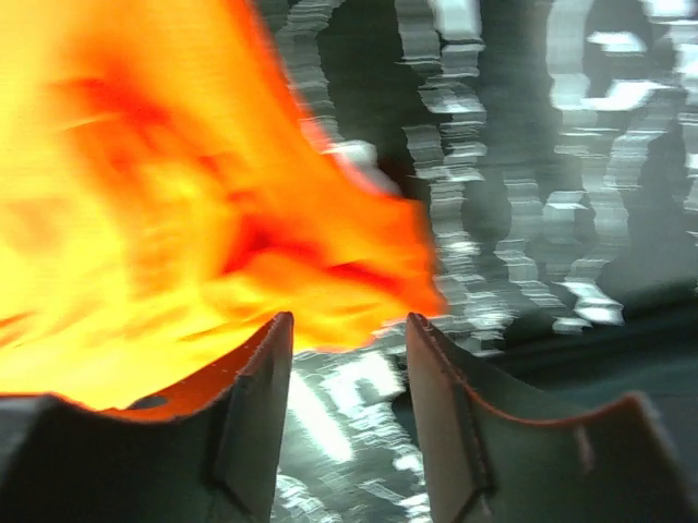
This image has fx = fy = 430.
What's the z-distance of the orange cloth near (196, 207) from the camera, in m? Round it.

0.21 metres

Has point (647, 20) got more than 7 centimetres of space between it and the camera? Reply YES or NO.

YES

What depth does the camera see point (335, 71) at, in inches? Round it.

7 inches

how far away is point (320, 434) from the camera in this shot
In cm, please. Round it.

32 centimetres

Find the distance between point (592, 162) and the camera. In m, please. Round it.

0.18 metres

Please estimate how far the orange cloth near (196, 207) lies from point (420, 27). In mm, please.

129 millimetres

